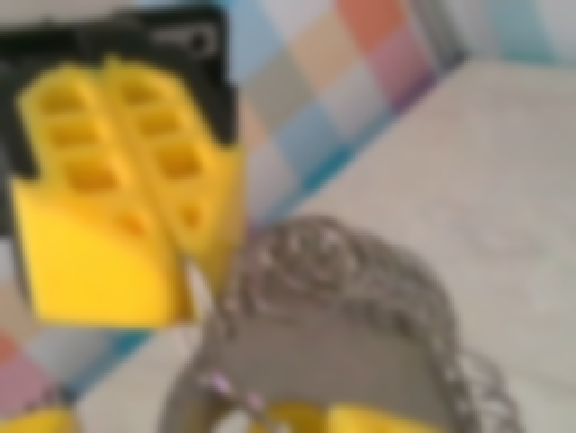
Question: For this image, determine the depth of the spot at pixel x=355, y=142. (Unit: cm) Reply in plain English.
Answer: Somewhere near 95.2 centimetres.

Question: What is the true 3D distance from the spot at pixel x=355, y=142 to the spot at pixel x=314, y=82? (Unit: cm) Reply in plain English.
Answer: My estimate is 11.6 centimetres.

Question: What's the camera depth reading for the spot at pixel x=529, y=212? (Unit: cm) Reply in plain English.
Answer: 64.8 centimetres or so.

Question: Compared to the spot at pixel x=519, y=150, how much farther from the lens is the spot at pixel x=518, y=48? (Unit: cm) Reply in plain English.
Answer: The spot at pixel x=518, y=48 is 14.5 centimetres farther back.

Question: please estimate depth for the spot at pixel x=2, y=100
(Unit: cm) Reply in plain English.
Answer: Around 13.2 centimetres.

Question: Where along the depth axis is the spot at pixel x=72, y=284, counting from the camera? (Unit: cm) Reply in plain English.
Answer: Approximately 12.3 centimetres.

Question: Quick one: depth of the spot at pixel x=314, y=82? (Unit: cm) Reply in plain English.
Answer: Somewhere near 88.9 centimetres.

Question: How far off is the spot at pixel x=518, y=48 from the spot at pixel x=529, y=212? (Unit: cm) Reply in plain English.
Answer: Around 31.2 centimetres, point to point.

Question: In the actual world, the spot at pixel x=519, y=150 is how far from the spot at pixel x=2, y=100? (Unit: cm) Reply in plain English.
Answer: About 66.5 centimetres.

